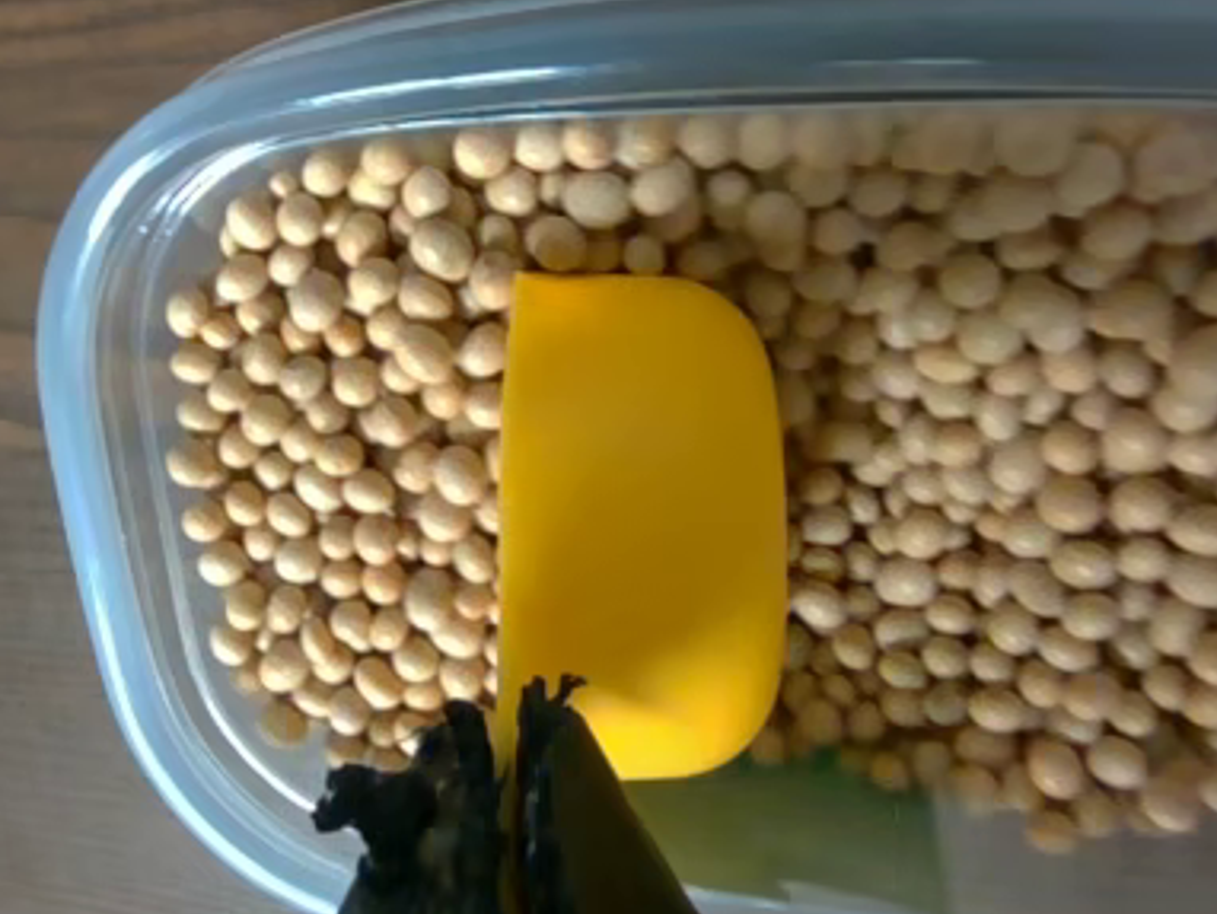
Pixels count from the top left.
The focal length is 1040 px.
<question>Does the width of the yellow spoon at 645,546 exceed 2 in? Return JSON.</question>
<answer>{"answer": false}</answer>
